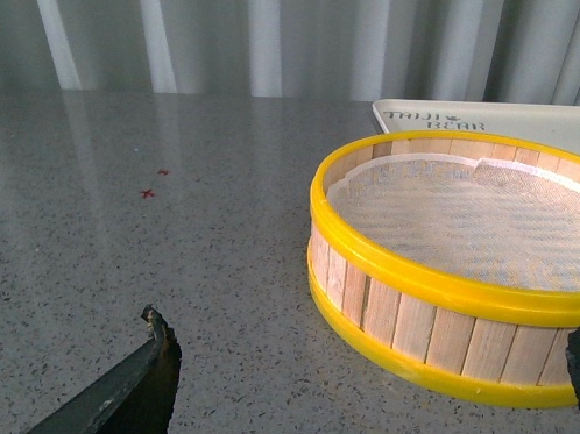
Locate a yellow-rimmed steamer basket and estimate the distance from the camera (centimeters). Answer: [492, 313], 19.8 cm
